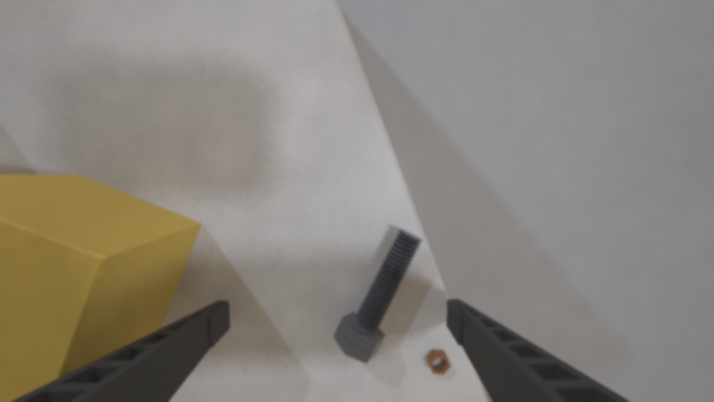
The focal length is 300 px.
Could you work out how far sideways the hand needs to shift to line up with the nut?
5 cm to the right, roughly.
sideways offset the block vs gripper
7 cm to the left, more or less.
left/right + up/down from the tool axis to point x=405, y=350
The offset is 3 cm to the right and 2 cm down.
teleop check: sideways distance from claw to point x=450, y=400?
6 cm to the right.
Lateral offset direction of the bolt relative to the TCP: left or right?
Should be right.
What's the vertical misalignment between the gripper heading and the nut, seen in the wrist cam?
About 3 cm down.
